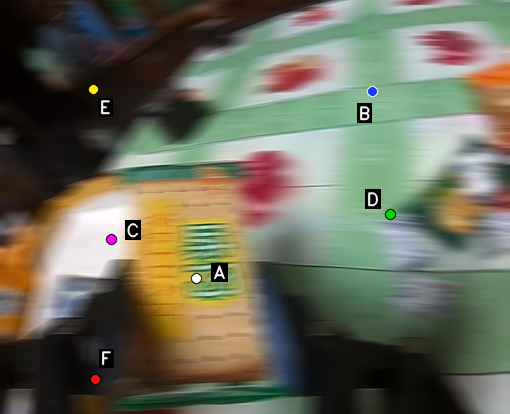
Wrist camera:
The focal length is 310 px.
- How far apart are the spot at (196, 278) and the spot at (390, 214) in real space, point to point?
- Roughly 14.2 centimeters in a straight line.
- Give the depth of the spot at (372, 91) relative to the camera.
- Around 27.8 centimeters.
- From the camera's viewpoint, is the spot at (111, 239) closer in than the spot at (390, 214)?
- no
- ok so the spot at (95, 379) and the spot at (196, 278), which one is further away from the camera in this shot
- My answer is the spot at (196, 278).
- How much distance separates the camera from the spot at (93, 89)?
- 143.4 centimeters, roughly.
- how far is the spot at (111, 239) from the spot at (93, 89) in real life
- Estimated: 151.4 centimeters.
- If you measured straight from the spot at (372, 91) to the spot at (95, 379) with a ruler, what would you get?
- Straight line: 31.0 centimeters.
